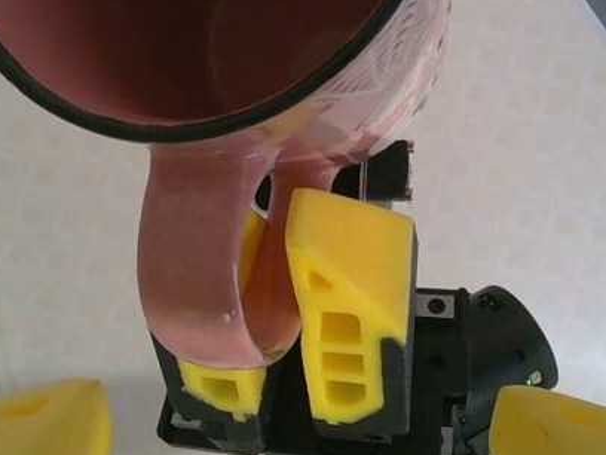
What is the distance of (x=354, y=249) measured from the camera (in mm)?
131

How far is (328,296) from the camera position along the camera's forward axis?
0.129m

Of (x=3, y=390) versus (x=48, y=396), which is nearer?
(x=48, y=396)

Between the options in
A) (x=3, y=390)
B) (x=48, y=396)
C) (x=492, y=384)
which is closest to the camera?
(x=48, y=396)

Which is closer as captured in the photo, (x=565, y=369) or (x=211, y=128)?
(x=211, y=128)

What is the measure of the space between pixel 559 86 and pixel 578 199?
0.147 meters

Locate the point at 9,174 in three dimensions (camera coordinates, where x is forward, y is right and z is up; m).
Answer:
(0.716, -0.365, 0.066)

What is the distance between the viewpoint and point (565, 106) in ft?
2.441

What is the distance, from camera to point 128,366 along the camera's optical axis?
701mm

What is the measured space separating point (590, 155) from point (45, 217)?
690mm

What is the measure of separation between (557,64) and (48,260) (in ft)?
2.259

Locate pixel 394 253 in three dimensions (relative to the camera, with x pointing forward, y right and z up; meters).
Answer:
(0.138, 0.022, -0.006)

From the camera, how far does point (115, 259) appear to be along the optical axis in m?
0.711

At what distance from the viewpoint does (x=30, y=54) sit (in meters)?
0.099

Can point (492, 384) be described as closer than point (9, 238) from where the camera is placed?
Yes

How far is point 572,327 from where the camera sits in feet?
2.375

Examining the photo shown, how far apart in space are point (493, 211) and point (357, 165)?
1.833ft

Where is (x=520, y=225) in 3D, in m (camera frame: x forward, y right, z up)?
(0.731, 0.273, 0.003)

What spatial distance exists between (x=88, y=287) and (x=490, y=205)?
1.670 feet

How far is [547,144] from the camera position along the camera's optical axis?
740 millimetres

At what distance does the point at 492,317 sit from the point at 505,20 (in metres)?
0.603

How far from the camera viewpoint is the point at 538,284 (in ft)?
2.383

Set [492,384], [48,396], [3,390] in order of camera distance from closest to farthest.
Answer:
1. [48,396]
2. [492,384]
3. [3,390]
